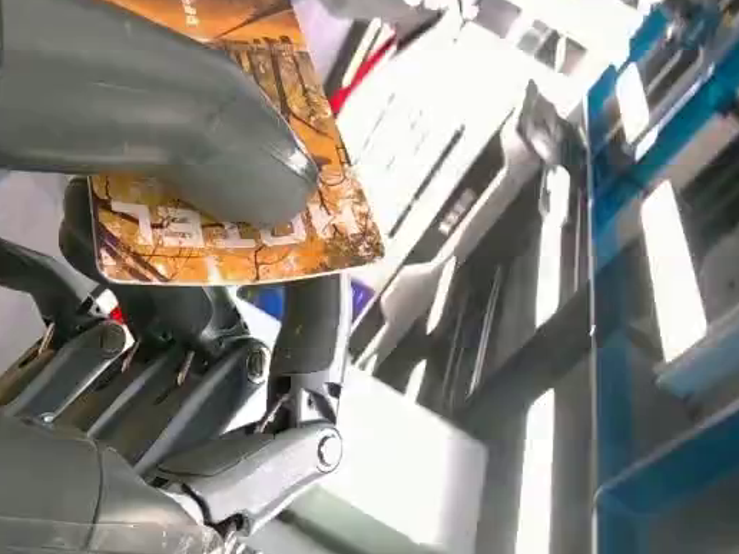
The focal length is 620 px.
Less than 1.4m between the lens and the spot at pixel (x=729, y=424)? (Y/N) Answer: N
How far does the camera sit from the spot at pixel (x=373, y=553)? Answer: about 3.40m
Out of the spot at pixel (x=722, y=17) and the spot at pixel (x=719, y=428), which one is the farther away? Answer: the spot at pixel (x=722, y=17)
In terms of distance to the camera, which is greater: the spot at pixel (x=427, y=527) or the spot at pixel (x=569, y=156)? Answer: the spot at pixel (x=569, y=156)
Tell me how far it is between the spot at pixel (x=484, y=523) and the spot at pixel (x=722, y=17). Answer: about 3.21m
How far does the camera sit from the spot at pixel (x=484, y=523)? Answer: about 3.38m
